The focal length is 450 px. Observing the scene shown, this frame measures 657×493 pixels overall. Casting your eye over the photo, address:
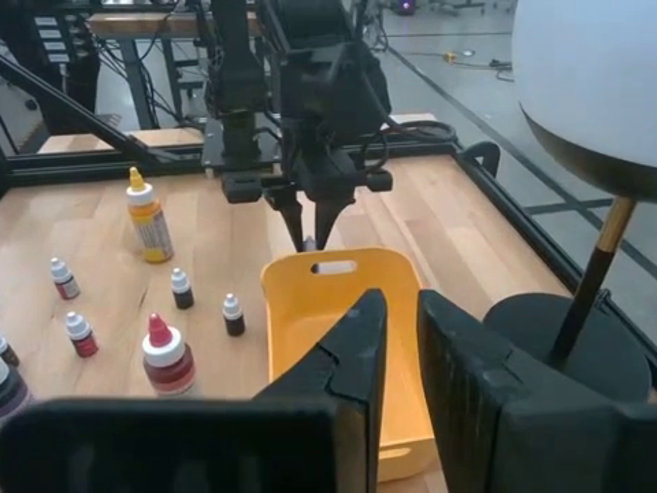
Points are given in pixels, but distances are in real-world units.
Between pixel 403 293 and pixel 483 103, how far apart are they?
350.4 centimetres

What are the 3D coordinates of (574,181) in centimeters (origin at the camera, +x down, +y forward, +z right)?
(-38.0, 248.2, 143.3)

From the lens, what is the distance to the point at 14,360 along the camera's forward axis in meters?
0.428

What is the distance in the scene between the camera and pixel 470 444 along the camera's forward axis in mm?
70

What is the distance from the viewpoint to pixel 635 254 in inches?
75.94

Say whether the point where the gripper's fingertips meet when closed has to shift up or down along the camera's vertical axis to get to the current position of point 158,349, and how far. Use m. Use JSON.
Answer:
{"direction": "down", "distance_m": 0.056}

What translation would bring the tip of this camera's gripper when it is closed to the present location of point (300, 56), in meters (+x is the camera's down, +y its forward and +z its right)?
(-0.180, 0.271, -0.041)

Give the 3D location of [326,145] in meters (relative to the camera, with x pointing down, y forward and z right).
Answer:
(-0.094, 0.415, -0.001)

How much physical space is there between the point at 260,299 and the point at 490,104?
11.478 feet

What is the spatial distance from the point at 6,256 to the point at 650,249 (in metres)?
2.352

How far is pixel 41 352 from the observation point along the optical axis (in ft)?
1.457

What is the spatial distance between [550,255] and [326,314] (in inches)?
11.66

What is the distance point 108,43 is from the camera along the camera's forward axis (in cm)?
177.4

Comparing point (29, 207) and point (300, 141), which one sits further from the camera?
point (29, 207)

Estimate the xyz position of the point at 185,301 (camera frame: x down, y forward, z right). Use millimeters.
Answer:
(59, 485, -152)

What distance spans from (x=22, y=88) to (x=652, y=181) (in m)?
0.736

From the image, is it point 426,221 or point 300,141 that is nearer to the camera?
point 300,141

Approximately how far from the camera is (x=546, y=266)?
1.777 feet

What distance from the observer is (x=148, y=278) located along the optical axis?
529 mm

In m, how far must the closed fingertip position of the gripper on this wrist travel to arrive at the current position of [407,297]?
0.331

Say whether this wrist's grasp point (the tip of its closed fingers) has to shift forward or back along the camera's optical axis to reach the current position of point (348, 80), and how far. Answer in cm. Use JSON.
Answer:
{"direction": "forward", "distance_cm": 25.3}

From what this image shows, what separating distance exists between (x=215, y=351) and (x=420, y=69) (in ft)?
14.199

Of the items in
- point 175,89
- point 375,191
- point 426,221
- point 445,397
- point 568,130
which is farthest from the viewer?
point 175,89

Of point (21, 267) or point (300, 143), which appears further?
point (21, 267)

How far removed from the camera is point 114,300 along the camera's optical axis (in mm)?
500

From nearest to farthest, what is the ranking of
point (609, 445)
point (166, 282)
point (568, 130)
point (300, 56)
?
1. point (609, 445)
2. point (568, 130)
3. point (300, 56)
4. point (166, 282)

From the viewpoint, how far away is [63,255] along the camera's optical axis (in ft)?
1.854
